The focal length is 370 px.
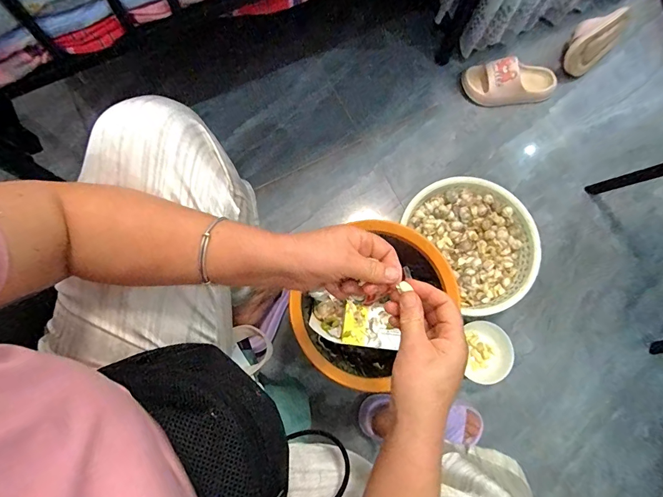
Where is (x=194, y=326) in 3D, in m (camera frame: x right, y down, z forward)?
(-0.163, 0.093, 0.446)

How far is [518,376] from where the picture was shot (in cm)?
81.3

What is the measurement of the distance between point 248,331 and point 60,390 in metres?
0.332

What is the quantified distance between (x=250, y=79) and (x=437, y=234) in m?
0.624

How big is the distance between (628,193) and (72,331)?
1152 mm

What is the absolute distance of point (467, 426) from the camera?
76.3cm

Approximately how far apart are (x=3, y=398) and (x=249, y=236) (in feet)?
0.665

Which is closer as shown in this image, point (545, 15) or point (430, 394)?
point (430, 394)

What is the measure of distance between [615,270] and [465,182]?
417 millimetres

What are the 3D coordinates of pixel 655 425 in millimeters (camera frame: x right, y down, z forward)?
(678, 370, 781)

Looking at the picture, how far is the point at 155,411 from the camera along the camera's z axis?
409mm

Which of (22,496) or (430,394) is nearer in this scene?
(22,496)

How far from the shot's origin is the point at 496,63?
0.930m

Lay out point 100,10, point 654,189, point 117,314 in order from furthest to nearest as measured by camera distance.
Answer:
point 654,189 → point 100,10 → point 117,314

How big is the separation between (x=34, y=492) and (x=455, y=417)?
72.8 centimetres

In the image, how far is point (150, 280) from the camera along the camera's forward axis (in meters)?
0.362

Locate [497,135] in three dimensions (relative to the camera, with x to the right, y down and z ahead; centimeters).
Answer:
(42.2, -28.7, 95.1)

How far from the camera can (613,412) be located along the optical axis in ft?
2.591

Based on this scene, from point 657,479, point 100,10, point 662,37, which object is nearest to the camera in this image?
point 100,10

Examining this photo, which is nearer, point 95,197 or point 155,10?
point 95,197

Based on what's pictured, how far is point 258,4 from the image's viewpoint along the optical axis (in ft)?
1.923

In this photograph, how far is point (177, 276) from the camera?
0.356m

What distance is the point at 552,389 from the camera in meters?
0.810
